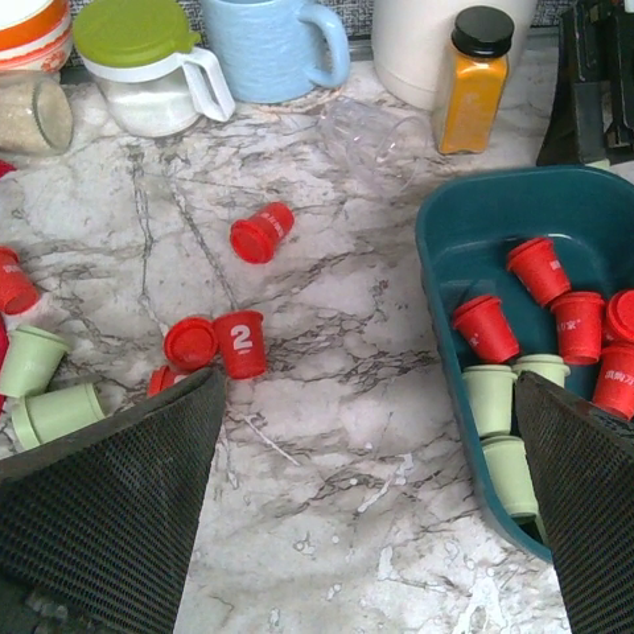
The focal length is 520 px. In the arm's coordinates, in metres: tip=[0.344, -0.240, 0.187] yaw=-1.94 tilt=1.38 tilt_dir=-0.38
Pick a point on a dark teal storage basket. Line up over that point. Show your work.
Dark teal storage basket: pixel (616, 245)
Where the gripper would land: (346, 495)
Gap right in the picture ≈ 0.193 m
Gap up in the picture ≈ 0.170 m
Picture right, in the arm's axes = (cos(yaw), sin(yaw)) = (cos(-1.94), sin(-1.94)) = (-0.361, -0.933)
Picture up, in the arm's axes = (-sin(yaw), cos(yaw)) = (0.933, -0.361)
Move = gap right × picture right + gap up × picture up = 0.193 × (-0.361, -0.933) + 0.170 × (0.933, -0.361) = (0.089, -0.241) m
New position = tip + move = (0.344, -0.240) + (0.089, -0.241) = (0.433, -0.481) m
Length of the move = √(0.089² + (-0.241)²) = 0.257 m
Lined up to begin with (within 0.02 m)? 0.257 ≥ 0.02, so no
